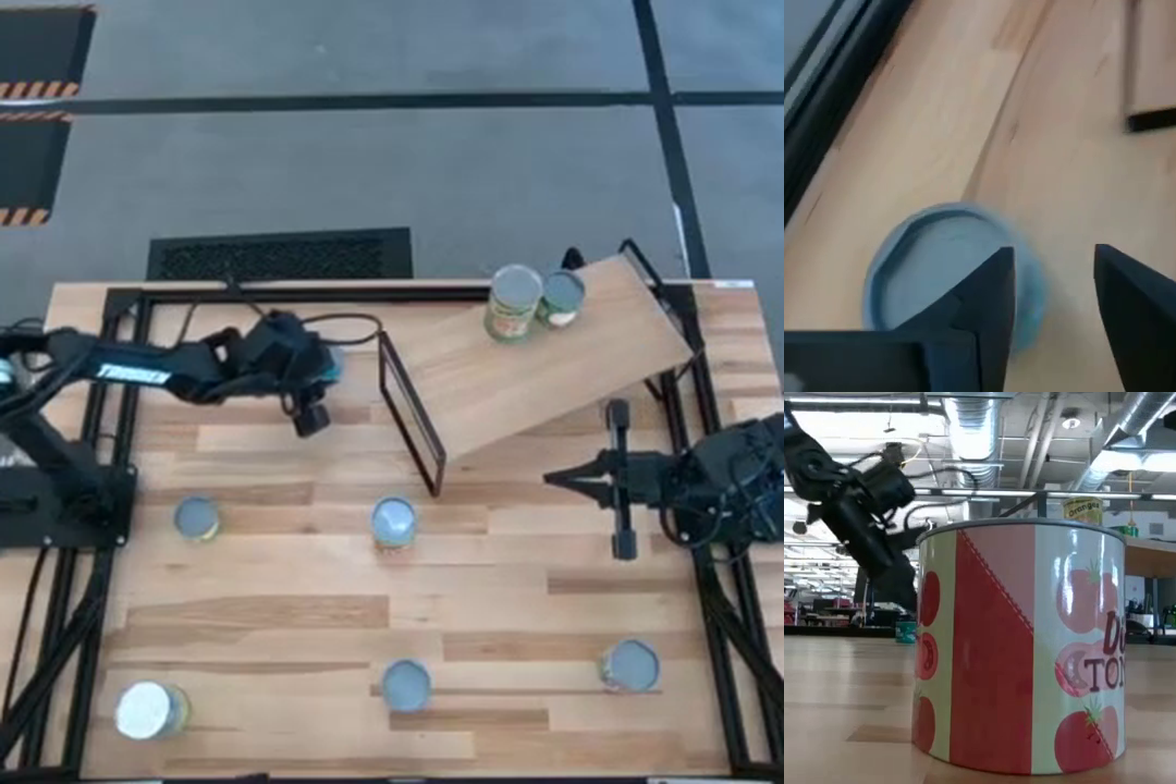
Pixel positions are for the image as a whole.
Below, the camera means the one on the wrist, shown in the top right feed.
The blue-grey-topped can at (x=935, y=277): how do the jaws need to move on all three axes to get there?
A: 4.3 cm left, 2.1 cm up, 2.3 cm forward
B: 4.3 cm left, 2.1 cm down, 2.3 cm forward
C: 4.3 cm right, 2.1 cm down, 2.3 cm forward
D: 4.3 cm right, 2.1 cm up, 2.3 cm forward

B

